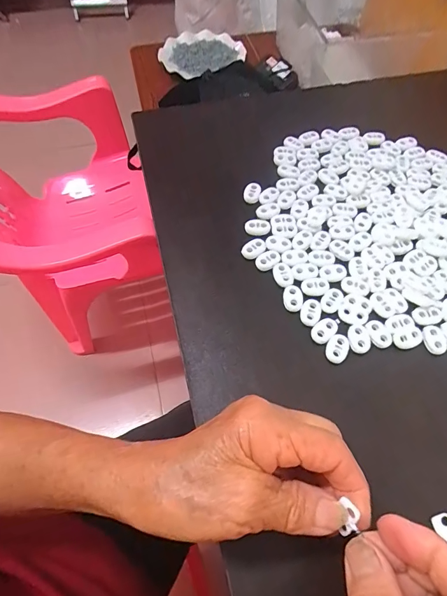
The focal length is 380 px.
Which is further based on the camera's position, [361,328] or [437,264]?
[437,264]

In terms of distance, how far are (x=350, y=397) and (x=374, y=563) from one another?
109 millimetres

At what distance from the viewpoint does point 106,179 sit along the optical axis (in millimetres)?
1063

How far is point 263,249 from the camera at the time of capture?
1.050 feet

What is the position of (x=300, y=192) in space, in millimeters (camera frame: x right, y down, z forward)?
(72, -99, 353)

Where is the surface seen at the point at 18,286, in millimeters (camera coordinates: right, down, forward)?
(-696, -40, 1274)

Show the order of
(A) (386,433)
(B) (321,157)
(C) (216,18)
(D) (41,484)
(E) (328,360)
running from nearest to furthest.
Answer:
(D) (41,484), (A) (386,433), (E) (328,360), (B) (321,157), (C) (216,18)

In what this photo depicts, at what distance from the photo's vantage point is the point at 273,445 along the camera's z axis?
171 mm

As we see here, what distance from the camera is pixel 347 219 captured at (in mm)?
337

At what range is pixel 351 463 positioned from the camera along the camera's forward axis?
182mm

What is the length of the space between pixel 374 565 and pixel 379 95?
1.695 feet

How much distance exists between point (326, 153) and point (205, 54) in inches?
23.65

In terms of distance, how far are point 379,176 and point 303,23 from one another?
0.72m

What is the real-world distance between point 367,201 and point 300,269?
0.336 ft

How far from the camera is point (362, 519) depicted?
0.18 m

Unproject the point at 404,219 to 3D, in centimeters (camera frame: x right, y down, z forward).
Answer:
(16.0, -6.9, 33.2)

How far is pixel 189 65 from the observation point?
82.2 centimetres

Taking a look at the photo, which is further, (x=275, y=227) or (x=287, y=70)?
(x=287, y=70)

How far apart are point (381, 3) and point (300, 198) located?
0.84 m

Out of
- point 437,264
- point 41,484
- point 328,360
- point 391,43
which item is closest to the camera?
point 41,484

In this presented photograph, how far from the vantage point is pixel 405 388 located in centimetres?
26.5

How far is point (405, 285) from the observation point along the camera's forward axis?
0.988 ft

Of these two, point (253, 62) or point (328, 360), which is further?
point (253, 62)
